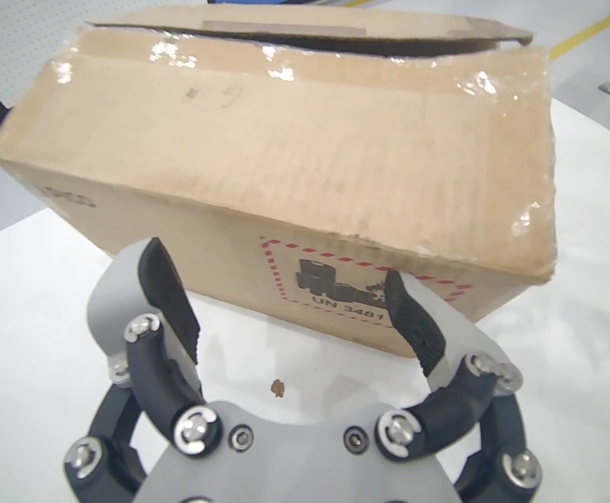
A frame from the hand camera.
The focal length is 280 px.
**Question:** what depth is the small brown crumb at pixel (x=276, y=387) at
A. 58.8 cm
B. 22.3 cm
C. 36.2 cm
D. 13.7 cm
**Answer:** B

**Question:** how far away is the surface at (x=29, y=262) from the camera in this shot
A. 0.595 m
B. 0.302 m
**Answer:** B

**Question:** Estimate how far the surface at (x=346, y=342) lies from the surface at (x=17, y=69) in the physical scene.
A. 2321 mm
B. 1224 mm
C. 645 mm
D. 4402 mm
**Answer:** A

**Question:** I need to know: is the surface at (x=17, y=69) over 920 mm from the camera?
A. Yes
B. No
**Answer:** A

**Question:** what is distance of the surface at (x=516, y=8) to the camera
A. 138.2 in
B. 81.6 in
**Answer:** B

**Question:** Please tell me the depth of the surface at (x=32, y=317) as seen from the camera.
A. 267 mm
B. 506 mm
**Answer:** A

